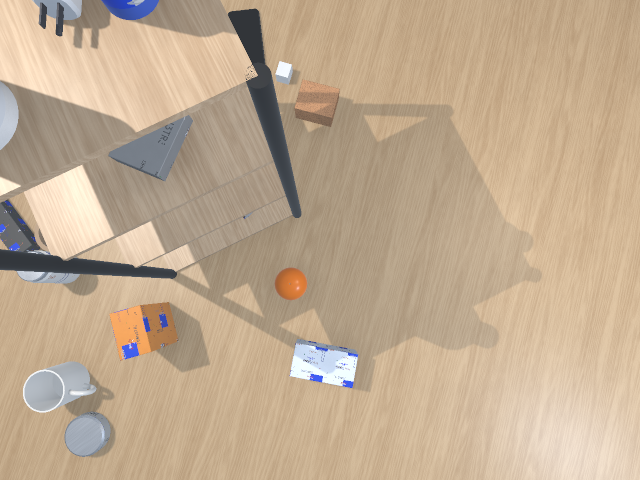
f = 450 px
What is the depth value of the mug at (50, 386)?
98.5 cm, roughly.

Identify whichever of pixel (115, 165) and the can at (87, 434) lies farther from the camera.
The can at (87, 434) is the farther one.

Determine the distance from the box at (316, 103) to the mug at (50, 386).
Around 84.9 cm.

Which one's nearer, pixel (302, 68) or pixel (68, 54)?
Looks like pixel (68, 54).

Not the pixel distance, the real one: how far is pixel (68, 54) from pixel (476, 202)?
About 88.7 cm.

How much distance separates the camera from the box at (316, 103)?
Around 100.4 cm.

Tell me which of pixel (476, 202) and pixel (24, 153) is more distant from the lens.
Pixel (476, 202) is more distant.

